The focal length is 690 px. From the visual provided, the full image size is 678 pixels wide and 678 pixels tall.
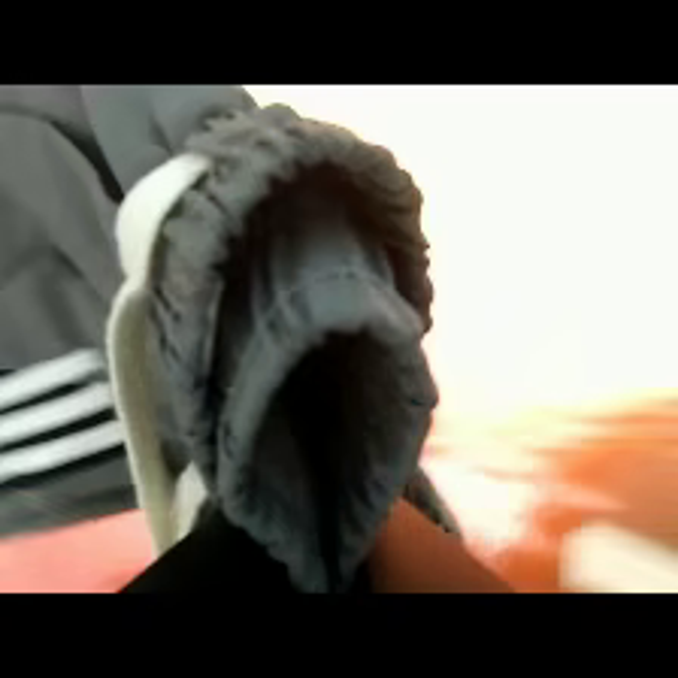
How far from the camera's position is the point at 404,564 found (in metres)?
0.111

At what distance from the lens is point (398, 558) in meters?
0.113

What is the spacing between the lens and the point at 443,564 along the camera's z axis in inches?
4.37
